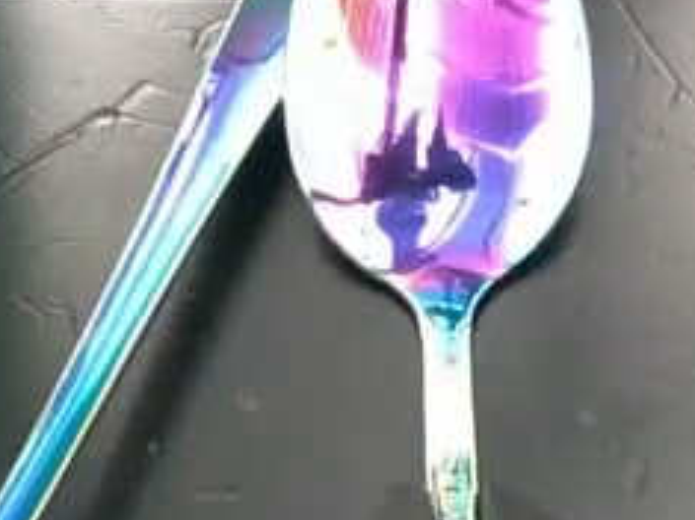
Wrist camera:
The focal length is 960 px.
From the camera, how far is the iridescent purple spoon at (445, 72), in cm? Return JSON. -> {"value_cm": 12.0}
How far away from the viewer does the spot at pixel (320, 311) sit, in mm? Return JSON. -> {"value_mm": 119}
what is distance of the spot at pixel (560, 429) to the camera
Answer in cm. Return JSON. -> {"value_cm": 10.5}
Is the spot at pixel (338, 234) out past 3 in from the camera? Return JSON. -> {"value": true}
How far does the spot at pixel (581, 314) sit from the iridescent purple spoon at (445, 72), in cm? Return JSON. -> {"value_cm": 3.4}
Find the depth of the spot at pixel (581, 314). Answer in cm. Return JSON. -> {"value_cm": 11.3}
